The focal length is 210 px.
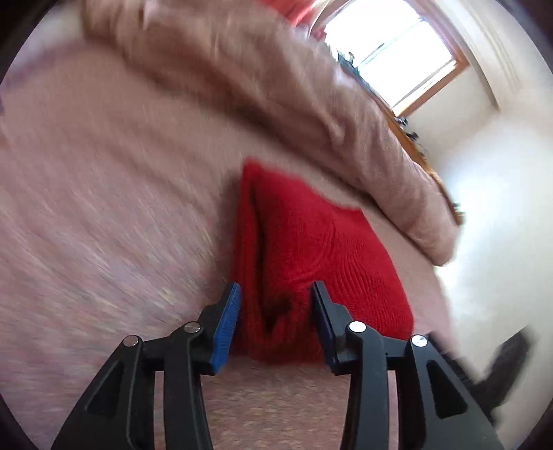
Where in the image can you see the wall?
(501, 208)

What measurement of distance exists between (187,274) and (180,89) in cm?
31.3

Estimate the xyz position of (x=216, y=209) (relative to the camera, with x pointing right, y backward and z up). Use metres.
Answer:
(-0.067, -0.231, 0.025)

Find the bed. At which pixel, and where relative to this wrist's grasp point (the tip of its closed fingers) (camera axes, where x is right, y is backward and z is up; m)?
[104, 208], offset (-0.156, -0.014, 0.056)

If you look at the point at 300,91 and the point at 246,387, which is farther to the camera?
the point at 300,91

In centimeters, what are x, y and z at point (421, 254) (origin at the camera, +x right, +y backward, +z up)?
(58.2, -70.6, -8.9)

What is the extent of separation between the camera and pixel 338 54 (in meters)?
1.471

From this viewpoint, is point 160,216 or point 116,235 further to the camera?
point 160,216

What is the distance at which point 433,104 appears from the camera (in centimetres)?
171.3

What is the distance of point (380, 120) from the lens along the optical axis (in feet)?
1.270

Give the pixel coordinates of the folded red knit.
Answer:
[304,263]

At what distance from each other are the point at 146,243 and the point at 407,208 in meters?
0.605

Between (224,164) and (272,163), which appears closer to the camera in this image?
(224,164)

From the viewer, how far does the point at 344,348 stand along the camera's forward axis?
7.0cm

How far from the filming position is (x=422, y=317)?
43.8 centimetres

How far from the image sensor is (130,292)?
0.129m

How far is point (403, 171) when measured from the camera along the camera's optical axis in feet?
1.470

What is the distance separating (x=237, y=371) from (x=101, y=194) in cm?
20.1

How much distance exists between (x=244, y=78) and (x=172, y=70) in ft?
0.439

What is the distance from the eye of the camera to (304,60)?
0.330 m
